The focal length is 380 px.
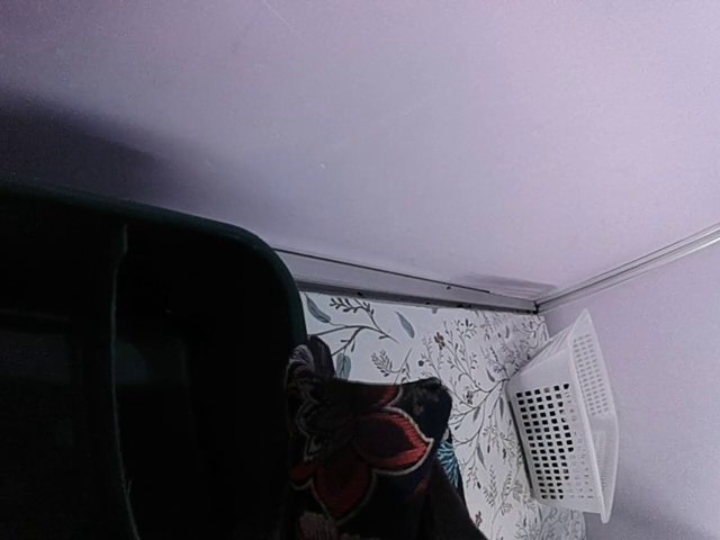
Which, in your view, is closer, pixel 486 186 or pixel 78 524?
pixel 78 524

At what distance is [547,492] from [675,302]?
518 mm

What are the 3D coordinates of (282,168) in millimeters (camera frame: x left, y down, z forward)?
(35, -46, 176)

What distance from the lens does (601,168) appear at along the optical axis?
0.786ft

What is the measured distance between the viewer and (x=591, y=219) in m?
0.348

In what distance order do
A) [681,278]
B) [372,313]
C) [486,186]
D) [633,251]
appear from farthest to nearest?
[681,278] → [633,251] → [372,313] → [486,186]

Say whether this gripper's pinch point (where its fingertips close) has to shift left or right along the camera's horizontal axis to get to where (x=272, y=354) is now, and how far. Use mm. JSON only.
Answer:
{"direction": "left", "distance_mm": 33}

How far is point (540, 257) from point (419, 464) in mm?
444

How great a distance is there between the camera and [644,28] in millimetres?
116

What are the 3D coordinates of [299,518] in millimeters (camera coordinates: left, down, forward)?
(11, 48, 62)

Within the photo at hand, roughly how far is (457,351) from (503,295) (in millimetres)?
239

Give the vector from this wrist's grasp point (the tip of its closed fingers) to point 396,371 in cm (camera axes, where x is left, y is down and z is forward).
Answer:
(-3.3, 3.7, 21.5)

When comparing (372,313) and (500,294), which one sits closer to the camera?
(372,313)

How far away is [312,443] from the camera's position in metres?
0.067

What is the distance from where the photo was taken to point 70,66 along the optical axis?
0.294ft

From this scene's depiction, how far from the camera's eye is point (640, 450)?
60.7 cm

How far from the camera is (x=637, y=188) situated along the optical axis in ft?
0.962

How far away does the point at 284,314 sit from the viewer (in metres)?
0.141

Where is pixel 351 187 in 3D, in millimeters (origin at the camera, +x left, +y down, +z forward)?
(3, -42, 207)

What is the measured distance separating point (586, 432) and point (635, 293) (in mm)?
487

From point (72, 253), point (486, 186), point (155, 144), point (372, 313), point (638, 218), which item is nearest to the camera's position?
point (72, 253)

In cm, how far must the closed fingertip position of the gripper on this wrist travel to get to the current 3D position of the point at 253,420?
6.7

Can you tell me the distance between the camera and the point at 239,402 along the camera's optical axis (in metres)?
0.150

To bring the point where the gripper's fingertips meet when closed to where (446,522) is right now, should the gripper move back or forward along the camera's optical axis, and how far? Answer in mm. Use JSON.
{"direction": "back", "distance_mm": 38}

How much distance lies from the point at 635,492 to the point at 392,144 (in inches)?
36.24

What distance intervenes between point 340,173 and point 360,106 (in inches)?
1.92

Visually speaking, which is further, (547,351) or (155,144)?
(547,351)
